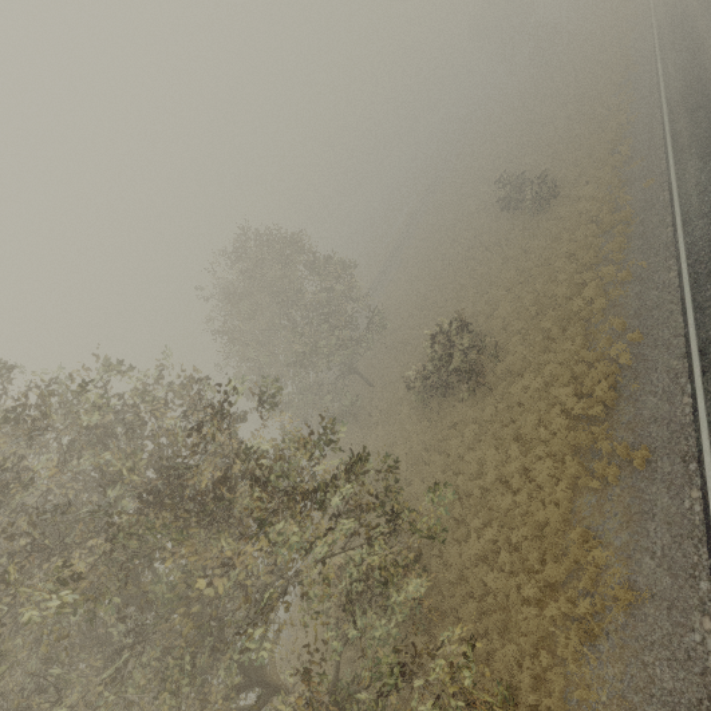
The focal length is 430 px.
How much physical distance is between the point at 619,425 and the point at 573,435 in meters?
1.49

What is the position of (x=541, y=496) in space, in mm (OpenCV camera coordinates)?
(6169, 4602, 14197)

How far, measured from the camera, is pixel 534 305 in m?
22.0

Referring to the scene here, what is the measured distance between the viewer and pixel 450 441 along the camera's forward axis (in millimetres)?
19773

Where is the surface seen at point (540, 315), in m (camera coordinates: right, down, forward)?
(9.22, -2.05, 21.05)

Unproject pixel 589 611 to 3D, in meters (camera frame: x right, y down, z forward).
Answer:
(5.93, 6.42, 10.94)

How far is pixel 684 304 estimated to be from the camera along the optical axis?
14.4 meters

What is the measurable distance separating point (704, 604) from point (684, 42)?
33.9 metres

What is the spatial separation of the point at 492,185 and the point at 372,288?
54.4 ft

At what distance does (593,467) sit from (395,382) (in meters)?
16.3

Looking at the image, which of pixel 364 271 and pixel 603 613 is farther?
pixel 364 271

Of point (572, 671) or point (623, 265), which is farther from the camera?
point (623, 265)

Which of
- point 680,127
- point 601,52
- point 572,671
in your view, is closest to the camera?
point 572,671

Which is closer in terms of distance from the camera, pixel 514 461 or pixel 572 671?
pixel 572 671

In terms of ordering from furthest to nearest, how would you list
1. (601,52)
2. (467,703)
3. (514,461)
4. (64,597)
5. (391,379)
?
(601,52) → (391,379) → (514,461) → (467,703) → (64,597)

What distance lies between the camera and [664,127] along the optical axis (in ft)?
73.2

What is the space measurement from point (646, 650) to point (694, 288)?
11284mm
